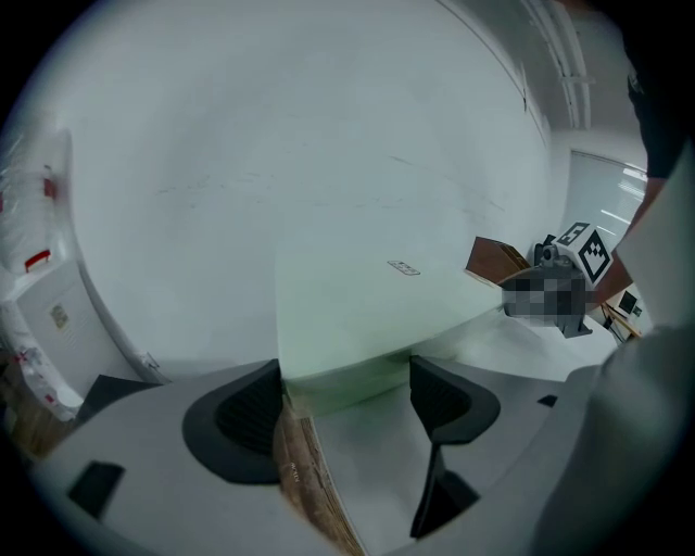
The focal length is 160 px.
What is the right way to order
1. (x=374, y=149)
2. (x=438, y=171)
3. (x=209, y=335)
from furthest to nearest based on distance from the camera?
(x=438, y=171) > (x=209, y=335) > (x=374, y=149)

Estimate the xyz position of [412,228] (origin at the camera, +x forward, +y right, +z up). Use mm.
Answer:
(588, 249, 191)

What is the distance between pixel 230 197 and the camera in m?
0.34

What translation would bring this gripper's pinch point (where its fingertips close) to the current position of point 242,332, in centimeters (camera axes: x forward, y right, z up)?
(40.5, -38.1, -14.2)

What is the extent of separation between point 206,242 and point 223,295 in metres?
0.17

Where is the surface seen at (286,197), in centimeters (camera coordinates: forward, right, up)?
(39.8, -16.3, 21.8)

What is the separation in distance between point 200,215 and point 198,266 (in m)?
0.15

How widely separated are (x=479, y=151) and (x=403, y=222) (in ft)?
1.99

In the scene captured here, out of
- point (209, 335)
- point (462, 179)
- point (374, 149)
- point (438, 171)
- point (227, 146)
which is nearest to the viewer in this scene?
point (227, 146)

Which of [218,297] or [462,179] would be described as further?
[462,179]

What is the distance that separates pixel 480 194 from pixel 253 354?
130.2 centimetres

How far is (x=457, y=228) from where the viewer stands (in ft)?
2.25

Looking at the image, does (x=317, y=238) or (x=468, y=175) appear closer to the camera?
(x=317, y=238)

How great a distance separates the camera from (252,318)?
50.8 cm

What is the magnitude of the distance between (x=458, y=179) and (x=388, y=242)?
459 mm

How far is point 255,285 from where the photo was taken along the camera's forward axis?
0.47 m

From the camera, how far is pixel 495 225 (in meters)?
0.83

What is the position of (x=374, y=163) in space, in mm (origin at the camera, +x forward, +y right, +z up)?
(436, 83, 351)

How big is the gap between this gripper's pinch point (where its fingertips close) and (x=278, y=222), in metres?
0.42

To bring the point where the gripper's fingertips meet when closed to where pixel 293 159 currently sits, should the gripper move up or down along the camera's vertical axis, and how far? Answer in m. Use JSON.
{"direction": "up", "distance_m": 0.365}

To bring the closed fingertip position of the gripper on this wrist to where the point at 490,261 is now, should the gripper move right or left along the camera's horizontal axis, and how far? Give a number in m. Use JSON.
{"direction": "right", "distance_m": 0.395}

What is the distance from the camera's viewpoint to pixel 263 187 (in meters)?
0.37

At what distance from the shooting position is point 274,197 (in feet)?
1.27

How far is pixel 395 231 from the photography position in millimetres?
569

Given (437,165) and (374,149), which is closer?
(374,149)

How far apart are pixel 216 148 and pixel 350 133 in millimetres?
358

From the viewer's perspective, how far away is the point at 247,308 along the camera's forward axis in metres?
0.49
